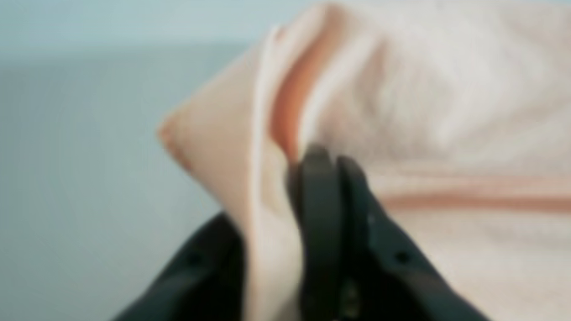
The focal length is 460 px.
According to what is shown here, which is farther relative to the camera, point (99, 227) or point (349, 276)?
point (99, 227)

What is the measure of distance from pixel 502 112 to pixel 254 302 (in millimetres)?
124

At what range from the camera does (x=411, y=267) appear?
8.4 cm

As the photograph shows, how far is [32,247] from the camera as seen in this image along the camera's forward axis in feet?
0.585

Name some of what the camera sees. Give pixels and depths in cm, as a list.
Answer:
- T-shirt (557, 158): 16.8 cm

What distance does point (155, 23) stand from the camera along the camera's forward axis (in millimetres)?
190

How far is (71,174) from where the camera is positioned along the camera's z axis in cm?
18.2

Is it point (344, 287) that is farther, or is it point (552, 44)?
point (552, 44)

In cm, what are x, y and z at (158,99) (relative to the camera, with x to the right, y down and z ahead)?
(-5.0, -2.3, 18.7)

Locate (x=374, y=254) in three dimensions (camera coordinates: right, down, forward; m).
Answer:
(0.018, 0.018, 0.088)

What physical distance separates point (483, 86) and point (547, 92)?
2.7 centimetres

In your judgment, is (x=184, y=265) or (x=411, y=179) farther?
(x=411, y=179)

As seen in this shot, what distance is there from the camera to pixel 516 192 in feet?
0.545

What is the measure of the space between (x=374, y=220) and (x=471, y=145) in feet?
0.273

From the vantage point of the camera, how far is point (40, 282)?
17.7 centimetres

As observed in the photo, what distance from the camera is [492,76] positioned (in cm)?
16.8

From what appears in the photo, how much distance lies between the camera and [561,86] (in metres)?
0.171
